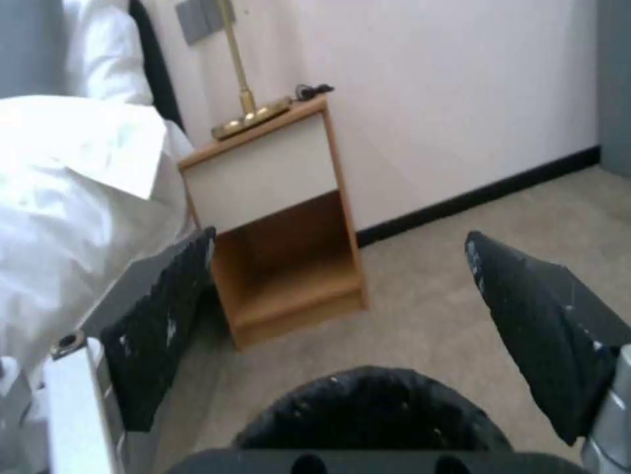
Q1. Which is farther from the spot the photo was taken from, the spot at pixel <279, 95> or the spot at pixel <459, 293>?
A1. spot at pixel <279, 95>

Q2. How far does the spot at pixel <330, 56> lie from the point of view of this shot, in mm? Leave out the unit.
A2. 1007

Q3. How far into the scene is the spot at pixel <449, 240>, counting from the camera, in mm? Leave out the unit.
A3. 1000

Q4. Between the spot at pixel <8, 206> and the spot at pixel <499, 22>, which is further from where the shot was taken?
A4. spot at pixel <499, 22>

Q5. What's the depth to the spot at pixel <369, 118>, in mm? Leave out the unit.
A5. 1049

